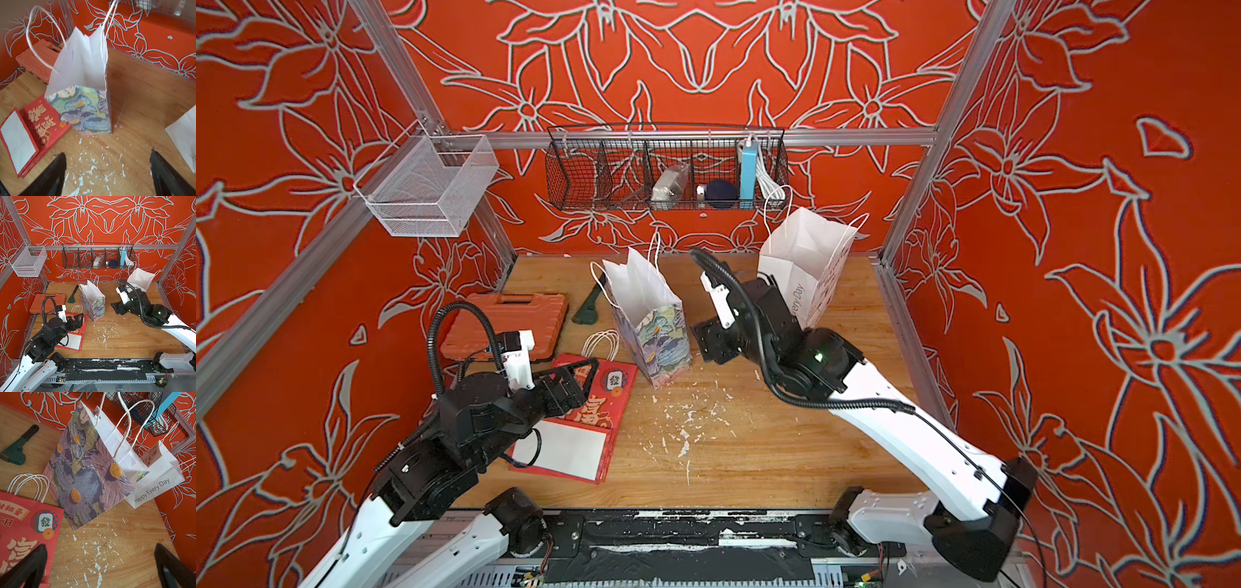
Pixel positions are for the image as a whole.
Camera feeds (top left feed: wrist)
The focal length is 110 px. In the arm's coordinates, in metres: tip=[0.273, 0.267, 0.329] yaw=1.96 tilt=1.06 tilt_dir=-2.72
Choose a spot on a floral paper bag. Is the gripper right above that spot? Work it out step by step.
Floral paper bag: at (84, 94)
Where the gripper would land: (113, 170)
Offset right in the image ≈ -0.052 m
Offset up in the image ≈ 0.108 m
Image right, in the arm's axes = (cos(yaw), sin(yaw)) = (cos(1.96), sin(1.96)) = (-0.379, 0.925)
Image up, in the arm's axes = (-sin(yaw), cos(yaw)) = (-0.925, -0.379)
Move = offset right × image right + offset up × image up = -0.052 × (-0.379, 0.925) + 0.108 × (-0.925, -0.379) = (-0.080, -0.089) m
New position = tip + move = (0.273, 0.267) + (-0.080, -0.089) = (0.193, 0.178) m
Length of the move = √((-0.080)² + (-0.089)²) = 0.120 m
Lined up (within 0.02 m)? 0.120 ≥ 0.02, so no
